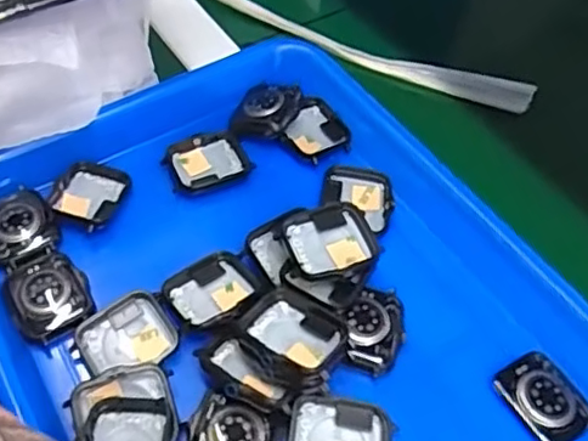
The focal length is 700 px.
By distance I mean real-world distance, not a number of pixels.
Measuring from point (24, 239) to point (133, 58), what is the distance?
129mm

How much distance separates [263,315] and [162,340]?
0.168ft

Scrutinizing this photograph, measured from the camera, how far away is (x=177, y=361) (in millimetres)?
326

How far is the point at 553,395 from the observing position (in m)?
0.33

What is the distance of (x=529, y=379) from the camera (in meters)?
0.34

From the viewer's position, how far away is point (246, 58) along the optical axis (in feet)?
1.39

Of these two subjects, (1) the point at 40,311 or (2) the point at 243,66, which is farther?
(2) the point at 243,66

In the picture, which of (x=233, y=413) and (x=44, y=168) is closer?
(x=233, y=413)

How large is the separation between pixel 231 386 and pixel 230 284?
6.2 centimetres

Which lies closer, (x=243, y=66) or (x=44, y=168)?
(x=44, y=168)

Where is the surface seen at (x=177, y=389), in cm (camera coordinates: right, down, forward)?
(-5.5, 7.8, 32.4)

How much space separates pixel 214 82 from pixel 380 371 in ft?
0.64

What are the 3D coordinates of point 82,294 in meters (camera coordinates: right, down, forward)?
(-0.107, 0.037, 0.342)

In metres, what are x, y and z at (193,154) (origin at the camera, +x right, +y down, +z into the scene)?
(-0.059, -0.038, 0.401)

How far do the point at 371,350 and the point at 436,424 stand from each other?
4.2cm

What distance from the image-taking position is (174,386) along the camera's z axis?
32.4 cm

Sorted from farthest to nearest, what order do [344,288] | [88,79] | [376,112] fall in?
1. [376,112]
2. [88,79]
3. [344,288]

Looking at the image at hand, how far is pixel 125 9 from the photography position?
37.7 centimetres

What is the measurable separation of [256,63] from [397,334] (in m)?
0.18

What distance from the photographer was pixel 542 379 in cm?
33.8

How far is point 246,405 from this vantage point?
310 millimetres

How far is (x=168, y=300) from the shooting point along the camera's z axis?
342mm

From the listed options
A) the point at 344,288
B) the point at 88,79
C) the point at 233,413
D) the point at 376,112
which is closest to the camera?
the point at 233,413
